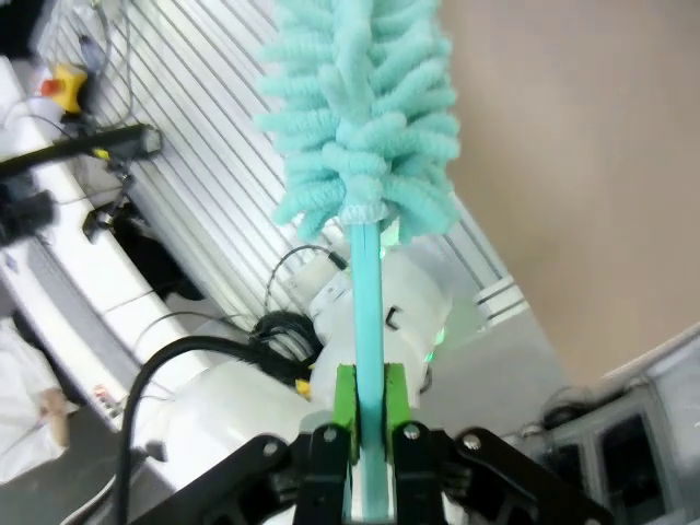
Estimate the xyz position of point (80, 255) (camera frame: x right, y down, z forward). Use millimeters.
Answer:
(-528, -33, 650)

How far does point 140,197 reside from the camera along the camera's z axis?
671mm

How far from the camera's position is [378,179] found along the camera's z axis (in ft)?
0.355

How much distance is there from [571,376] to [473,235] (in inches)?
8.84

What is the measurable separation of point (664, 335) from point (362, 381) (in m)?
0.416

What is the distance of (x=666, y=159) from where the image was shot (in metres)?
0.271

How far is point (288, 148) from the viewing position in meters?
0.116

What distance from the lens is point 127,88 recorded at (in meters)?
0.578

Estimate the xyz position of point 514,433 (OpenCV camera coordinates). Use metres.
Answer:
(0.735, 0.716, 1.540)

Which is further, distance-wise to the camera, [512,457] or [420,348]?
[420,348]

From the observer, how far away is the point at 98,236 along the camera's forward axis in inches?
23.90

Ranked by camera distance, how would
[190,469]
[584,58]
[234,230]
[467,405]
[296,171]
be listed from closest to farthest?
[296,171]
[190,469]
[584,58]
[234,230]
[467,405]

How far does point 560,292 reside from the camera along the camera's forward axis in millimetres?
365

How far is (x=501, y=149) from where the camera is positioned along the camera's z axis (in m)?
0.327

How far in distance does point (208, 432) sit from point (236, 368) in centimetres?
5.9

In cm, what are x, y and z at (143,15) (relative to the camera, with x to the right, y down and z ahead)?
(-34.8, -43.6, 50.4)

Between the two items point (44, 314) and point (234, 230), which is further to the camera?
point (44, 314)

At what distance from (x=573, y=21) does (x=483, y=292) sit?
1.242 ft

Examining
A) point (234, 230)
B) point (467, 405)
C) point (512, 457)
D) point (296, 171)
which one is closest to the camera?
point (512, 457)

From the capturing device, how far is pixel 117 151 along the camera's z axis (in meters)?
0.593

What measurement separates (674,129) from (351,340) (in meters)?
0.379

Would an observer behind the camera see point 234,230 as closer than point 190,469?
No

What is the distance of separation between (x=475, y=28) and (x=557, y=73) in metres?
0.081
